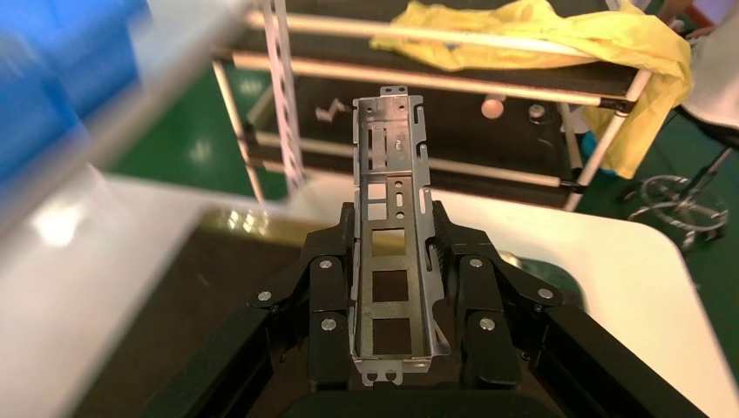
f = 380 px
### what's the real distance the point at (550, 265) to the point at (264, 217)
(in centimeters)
44.7 centimeters

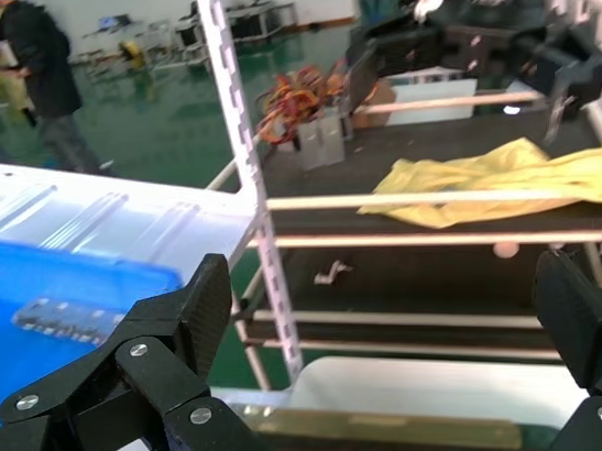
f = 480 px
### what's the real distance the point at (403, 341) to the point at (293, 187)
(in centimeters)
55.4 centimeters

